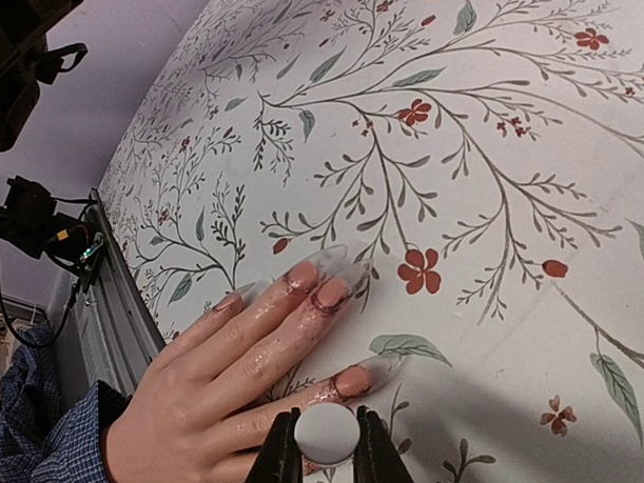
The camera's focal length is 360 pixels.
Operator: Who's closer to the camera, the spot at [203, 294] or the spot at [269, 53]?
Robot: the spot at [203, 294]
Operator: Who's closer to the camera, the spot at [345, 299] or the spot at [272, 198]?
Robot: the spot at [345, 299]
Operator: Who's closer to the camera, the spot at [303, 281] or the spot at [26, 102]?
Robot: the spot at [303, 281]
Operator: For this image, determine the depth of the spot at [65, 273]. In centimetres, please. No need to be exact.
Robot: 56cm
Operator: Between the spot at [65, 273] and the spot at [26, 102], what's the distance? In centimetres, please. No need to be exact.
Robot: 43cm
